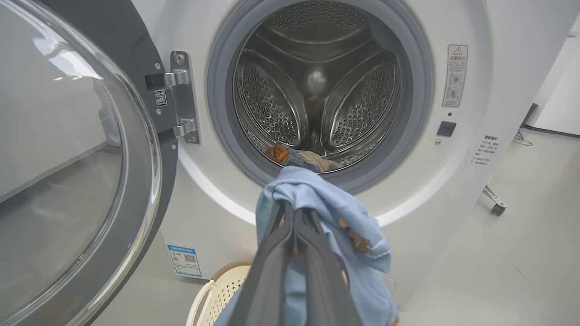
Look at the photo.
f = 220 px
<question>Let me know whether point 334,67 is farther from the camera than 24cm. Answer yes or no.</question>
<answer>yes</answer>
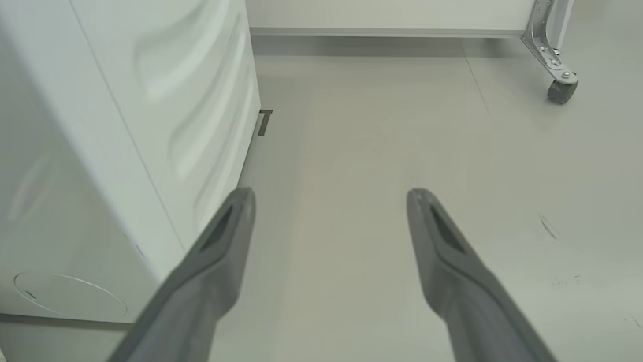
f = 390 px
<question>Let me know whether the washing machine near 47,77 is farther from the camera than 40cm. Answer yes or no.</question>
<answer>no</answer>
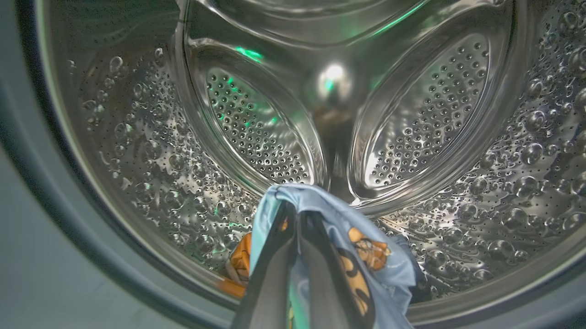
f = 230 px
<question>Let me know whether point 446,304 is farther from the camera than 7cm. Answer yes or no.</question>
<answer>yes</answer>
